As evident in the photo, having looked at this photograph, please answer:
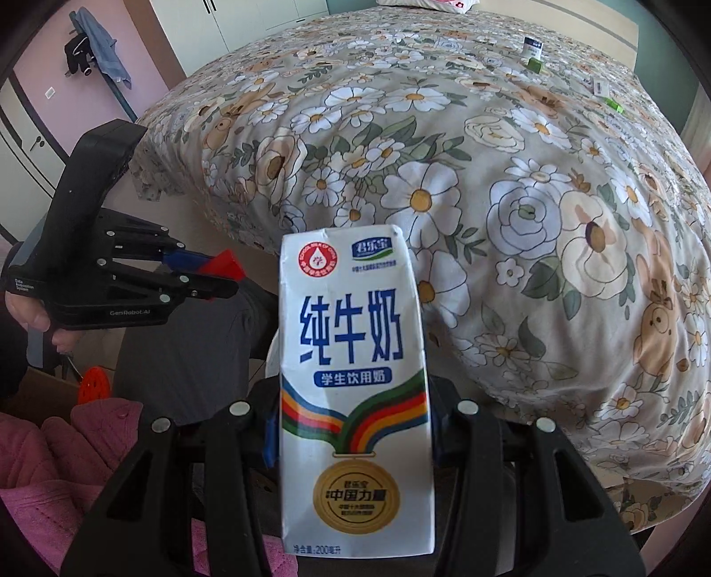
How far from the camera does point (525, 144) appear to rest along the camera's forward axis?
0.194 meters

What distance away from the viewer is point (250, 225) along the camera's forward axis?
45.4 cm

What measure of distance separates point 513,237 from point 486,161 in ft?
0.233

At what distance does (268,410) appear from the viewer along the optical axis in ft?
0.258

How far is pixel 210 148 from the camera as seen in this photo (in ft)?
1.121

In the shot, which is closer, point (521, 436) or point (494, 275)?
point (521, 436)

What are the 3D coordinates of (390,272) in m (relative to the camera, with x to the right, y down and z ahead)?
(0.013, -0.006, 0.093)

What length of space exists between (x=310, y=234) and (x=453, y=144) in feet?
0.595

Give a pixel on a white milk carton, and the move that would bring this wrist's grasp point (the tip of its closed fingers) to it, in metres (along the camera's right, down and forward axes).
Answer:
[356, 355], offset (0.000, -0.016, -0.044)

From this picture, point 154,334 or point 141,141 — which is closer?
point 154,334

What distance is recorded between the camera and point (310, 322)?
90mm

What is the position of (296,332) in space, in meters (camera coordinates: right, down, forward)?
(-0.018, 0.014, 0.089)

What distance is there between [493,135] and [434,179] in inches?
3.33

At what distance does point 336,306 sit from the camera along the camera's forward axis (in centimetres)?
9.2

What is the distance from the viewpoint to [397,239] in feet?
0.318

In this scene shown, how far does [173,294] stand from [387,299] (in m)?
0.139

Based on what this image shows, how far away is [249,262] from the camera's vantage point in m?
0.868

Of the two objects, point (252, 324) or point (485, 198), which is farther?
point (252, 324)

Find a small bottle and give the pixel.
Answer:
[533,45]
